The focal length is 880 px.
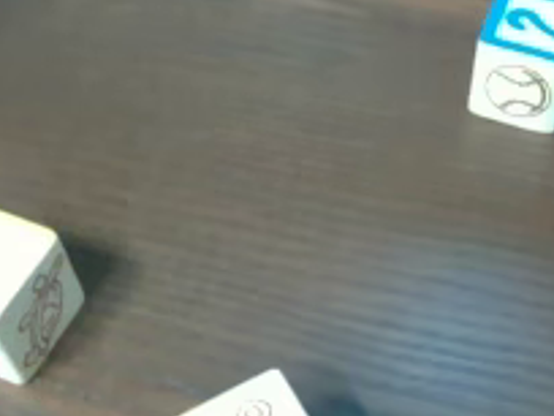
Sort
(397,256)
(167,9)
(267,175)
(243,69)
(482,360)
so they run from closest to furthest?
(482,360)
(397,256)
(267,175)
(243,69)
(167,9)

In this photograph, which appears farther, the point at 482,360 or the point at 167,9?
the point at 167,9

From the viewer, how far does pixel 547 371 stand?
0.221m

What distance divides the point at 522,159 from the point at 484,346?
0.067 meters

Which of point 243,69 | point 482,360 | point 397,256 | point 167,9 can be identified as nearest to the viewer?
point 482,360

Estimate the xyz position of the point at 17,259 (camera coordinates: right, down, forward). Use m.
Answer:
(-0.060, 0.012, 0.215)

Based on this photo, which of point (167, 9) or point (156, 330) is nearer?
point (156, 330)

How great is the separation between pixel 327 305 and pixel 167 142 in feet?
0.252

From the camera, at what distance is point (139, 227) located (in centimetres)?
25.8

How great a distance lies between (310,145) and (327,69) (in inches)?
1.32

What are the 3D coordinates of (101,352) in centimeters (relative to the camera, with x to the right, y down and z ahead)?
(-4.5, 3.7, 23.4)

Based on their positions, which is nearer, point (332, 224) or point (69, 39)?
point (332, 224)

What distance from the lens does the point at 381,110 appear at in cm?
28.0

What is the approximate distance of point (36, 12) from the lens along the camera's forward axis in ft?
1.043

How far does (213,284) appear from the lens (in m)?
0.244

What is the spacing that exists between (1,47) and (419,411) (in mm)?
187

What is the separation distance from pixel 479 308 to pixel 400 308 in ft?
0.070

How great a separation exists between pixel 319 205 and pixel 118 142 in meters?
0.067

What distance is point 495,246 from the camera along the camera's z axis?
0.245m

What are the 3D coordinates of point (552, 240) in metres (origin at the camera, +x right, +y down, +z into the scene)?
(0.079, 0.009, 0.245)

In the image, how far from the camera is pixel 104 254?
9.97 inches

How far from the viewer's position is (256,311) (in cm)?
23.8

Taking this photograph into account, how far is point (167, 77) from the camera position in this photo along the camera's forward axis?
295mm
